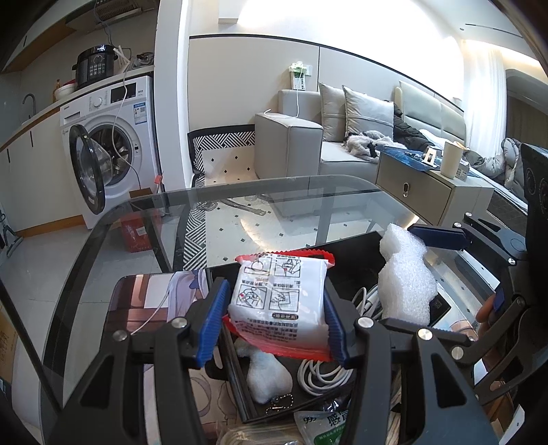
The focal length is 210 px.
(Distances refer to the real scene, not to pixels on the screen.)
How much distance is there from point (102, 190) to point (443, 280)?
3.606 feet

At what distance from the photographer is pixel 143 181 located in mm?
976

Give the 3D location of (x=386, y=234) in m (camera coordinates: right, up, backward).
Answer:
(0.091, -0.006, -0.152)

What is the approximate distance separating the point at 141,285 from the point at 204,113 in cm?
152.9

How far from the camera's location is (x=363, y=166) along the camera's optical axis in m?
1.077

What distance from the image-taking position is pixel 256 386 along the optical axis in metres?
0.126

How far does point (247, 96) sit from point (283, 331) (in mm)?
1675

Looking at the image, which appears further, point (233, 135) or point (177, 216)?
point (233, 135)

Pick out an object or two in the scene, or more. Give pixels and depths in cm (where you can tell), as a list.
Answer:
- printed anime-style mat [144,301]: 20.4 cm
- glass table [103,246]

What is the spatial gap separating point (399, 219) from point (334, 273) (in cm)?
29.4

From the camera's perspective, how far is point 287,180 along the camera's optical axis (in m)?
0.518

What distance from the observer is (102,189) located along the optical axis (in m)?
0.660

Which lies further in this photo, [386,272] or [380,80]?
[380,80]

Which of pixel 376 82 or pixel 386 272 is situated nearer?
pixel 386 272

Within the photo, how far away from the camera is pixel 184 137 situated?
1.161 meters

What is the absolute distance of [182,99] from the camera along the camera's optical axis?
99.7 centimetres

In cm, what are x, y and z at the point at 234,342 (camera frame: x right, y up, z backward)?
(-3.1, -9.5, -15.4)

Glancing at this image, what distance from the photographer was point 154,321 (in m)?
0.185
